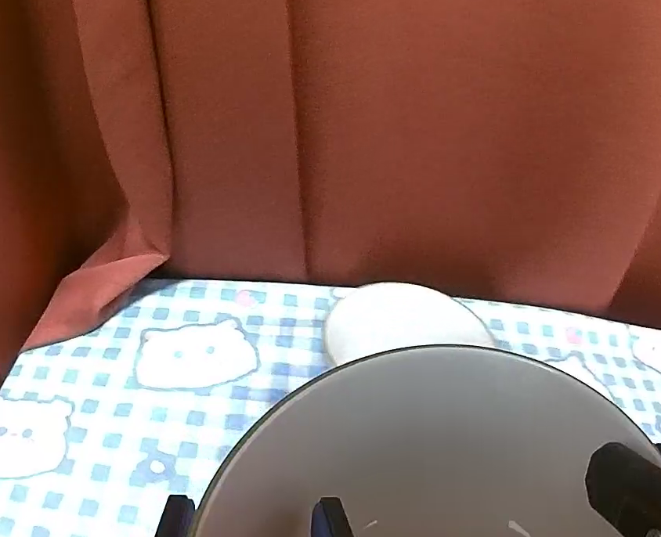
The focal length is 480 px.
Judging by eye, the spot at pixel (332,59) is 33.8 cm from the camera.
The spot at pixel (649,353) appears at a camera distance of 45.6 cm.
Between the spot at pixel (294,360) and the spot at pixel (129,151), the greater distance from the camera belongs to the spot at pixel (294,360).
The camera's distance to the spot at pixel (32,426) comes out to 30.5 cm.
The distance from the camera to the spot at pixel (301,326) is 42.4 cm.
